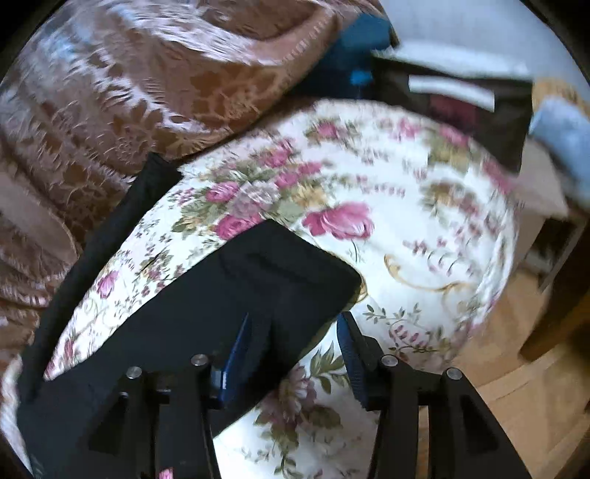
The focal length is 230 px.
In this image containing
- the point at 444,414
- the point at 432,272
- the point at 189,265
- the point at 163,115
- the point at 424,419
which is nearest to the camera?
the point at 444,414

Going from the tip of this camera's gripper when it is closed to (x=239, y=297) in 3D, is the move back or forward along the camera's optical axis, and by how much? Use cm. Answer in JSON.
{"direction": "forward", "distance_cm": 5.9}

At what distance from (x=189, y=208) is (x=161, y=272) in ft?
0.38

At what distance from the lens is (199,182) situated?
1.207ft

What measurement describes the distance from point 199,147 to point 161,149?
0.09 meters

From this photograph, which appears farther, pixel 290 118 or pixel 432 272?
pixel 290 118

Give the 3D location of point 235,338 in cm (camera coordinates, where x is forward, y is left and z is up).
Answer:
(9.6, 2.6, -3.7)

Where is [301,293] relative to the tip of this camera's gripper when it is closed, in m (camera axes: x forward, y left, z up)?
(0.041, -0.005, 0.009)

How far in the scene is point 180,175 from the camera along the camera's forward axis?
0.40 m

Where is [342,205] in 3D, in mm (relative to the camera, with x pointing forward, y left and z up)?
(227, -51, 53)

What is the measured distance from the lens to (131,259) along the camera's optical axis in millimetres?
296

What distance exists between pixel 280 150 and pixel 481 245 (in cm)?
32.4

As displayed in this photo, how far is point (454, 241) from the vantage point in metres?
0.17

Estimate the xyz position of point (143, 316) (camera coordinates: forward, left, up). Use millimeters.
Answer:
(206, 167, -67)

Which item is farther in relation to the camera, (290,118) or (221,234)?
(290,118)

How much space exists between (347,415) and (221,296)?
0.14 m

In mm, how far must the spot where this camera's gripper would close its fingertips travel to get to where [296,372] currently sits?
41

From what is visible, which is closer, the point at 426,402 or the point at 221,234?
the point at 426,402

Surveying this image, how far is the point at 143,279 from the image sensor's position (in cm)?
26.1

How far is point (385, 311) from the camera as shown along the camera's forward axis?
0.15 metres

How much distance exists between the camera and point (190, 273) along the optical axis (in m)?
0.23

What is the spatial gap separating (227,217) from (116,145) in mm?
357

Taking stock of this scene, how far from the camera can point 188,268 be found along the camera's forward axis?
243mm

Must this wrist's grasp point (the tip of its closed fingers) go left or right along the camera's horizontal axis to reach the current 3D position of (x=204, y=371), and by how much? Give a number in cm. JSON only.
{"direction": "left", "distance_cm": 3.4}

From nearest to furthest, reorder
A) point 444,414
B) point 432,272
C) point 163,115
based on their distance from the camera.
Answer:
1. point 444,414
2. point 432,272
3. point 163,115

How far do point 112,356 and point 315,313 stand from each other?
24.0 centimetres

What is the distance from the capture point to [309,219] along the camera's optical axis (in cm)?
22.9
